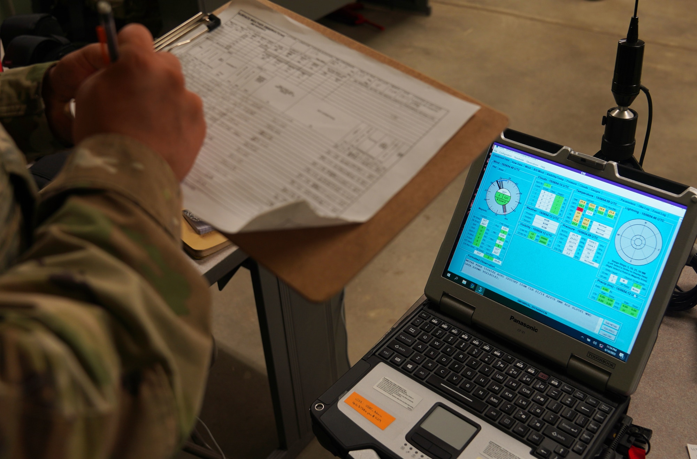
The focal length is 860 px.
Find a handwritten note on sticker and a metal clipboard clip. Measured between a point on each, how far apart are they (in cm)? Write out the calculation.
Handwritten note on sticker: pixel (369, 411), depth ≈ 97.9 cm
Metal clipboard clip: pixel (185, 29), depth ≈ 93.3 cm
Difference across the image ≈ 46.8 cm
Depth difference = 97.9 − 93.3 = 4.6 cm
Total distance = √(difference across the image² + depth difference²) = √(46.8² + 4.6²) = 47.0 cm
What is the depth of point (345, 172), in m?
0.798
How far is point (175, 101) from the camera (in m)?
0.754
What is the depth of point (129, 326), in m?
0.649
